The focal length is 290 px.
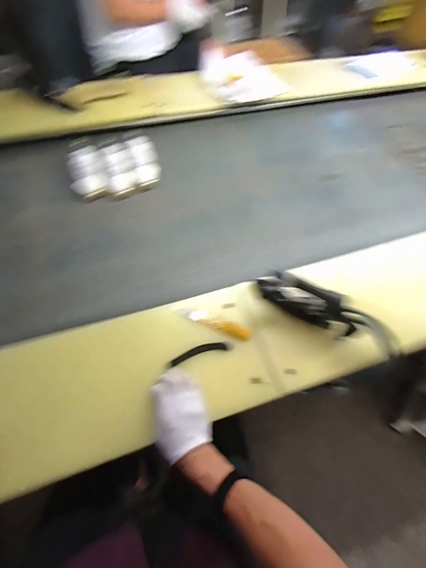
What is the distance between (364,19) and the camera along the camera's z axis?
157.8cm

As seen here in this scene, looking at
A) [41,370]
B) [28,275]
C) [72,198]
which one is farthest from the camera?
[72,198]

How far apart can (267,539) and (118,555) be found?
0.27 meters

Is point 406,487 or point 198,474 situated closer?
point 198,474

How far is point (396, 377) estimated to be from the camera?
117.5cm

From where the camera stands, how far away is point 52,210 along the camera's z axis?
2.758 feet

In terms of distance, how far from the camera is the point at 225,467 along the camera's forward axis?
458 mm

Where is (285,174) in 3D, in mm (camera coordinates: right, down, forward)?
(261, -395, 1034)

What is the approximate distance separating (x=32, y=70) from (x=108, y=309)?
38.48 inches

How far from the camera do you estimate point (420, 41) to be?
1.48m

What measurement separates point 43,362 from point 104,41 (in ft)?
4.27

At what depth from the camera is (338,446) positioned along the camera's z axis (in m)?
1.22

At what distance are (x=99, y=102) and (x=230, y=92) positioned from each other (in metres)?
0.49

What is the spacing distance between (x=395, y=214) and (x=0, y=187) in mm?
1417

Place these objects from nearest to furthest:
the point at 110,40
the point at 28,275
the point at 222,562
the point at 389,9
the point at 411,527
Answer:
the point at 222,562, the point at 28,275, the point at 411,527, the point at 110,40, the point at 389,9

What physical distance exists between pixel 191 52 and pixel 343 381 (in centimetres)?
163.0

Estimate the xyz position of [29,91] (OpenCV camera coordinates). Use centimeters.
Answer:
(-66.4, -69.6, 104.0)

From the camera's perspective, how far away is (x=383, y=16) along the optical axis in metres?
1.49

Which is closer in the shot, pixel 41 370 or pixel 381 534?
pixel 41 370

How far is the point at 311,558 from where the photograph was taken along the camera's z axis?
1.033 feet

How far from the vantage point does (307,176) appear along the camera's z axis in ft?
3.40

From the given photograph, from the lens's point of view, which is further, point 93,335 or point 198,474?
point 93,335

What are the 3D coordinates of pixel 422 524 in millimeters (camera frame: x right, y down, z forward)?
(726, 833, 998)
